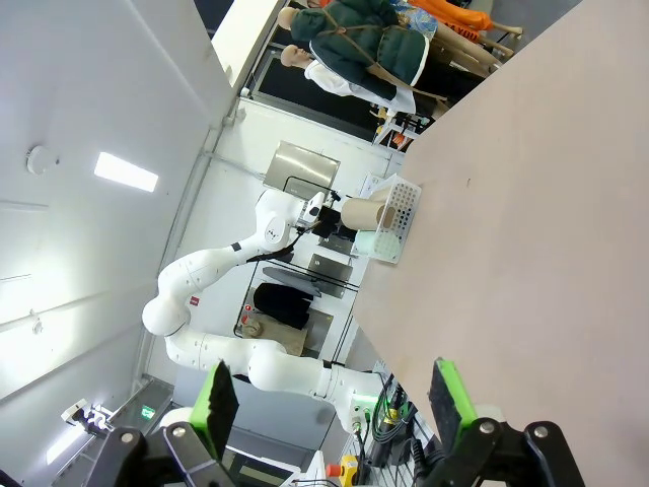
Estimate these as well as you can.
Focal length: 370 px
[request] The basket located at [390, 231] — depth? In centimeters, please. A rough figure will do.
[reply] 84 cm
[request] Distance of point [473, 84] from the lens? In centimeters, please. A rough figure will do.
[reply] 185 cm
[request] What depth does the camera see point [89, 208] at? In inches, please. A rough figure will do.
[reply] 86 in
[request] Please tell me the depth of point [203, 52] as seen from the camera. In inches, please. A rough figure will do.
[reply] 112 in
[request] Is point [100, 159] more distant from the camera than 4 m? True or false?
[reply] false
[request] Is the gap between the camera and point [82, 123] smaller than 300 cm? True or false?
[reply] true
